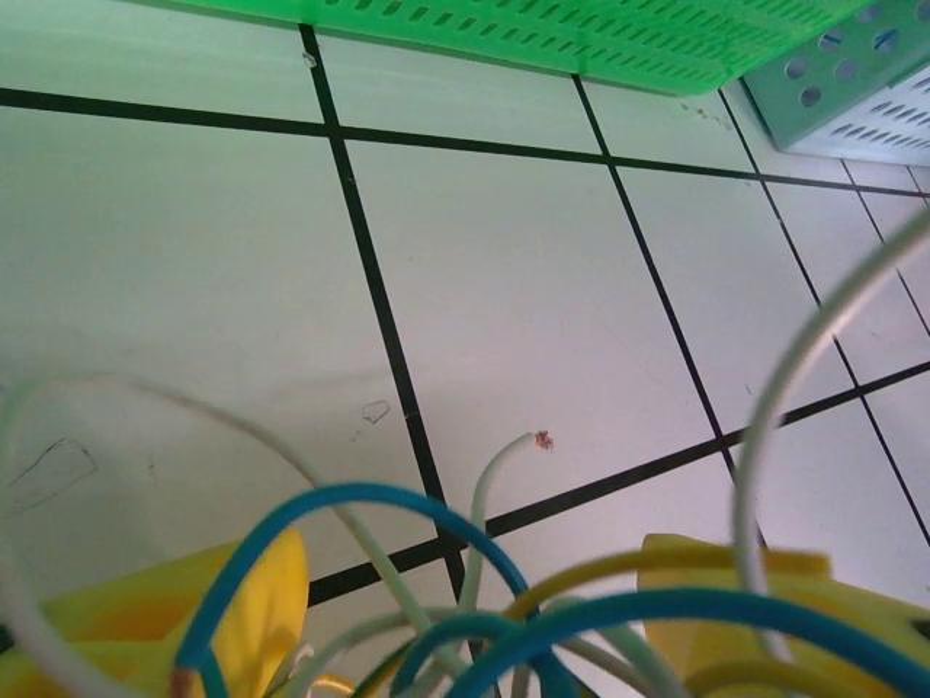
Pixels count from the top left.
If the green basket at pixel (x=676, y=47) gets towed away from the middle of the image, which side goes first, right or left? Answer: right
If this photo were rotated 180 degrees, would the teal basket at pixel (x=874, y=51) end up right of centre? Answer: no
For a narrow frame that holds only half the photo, right or left, which half should go in so the part of the green basket at pixel (x=676, y=47) is included? Answer: right
